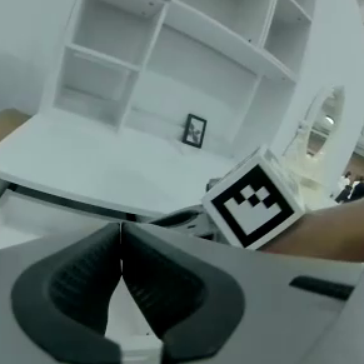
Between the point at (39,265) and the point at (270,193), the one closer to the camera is the point at (39,265).
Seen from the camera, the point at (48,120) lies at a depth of 47cm.
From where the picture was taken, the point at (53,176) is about 30cm away.
